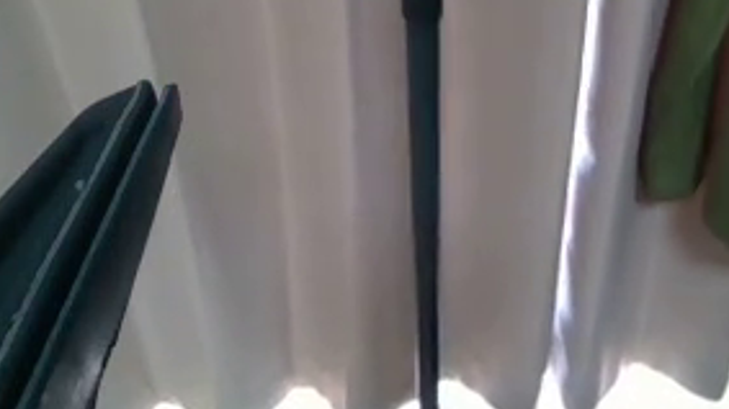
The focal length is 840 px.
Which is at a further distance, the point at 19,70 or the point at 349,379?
the point at 349,379

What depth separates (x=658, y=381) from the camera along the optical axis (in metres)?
1.148

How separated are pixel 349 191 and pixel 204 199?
5.96 inches

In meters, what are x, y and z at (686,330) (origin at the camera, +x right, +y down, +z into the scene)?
(0.412, 0.161, 1.065)

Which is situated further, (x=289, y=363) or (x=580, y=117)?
(x=289, y=363)

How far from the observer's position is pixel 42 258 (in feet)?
0.401

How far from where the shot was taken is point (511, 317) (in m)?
1.026

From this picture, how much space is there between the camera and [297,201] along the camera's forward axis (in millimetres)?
927

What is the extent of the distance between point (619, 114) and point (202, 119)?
1.324 feet

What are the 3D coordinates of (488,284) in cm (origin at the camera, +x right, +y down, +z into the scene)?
(14.7, 9.3, 100.0)

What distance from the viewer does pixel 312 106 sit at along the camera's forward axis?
815mm

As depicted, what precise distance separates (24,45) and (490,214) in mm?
496

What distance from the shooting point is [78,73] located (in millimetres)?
787

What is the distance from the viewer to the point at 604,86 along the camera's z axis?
0.775 meters

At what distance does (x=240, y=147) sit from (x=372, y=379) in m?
0.395

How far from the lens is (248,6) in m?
0.751

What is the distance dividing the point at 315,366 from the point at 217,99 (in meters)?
0.480

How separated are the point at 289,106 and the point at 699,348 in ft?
2.079

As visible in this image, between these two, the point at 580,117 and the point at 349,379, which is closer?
the point at 580,117

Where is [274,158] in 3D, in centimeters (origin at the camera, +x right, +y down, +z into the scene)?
(-9.4, -5.0, 88.8)

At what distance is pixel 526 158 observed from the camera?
0.850 m
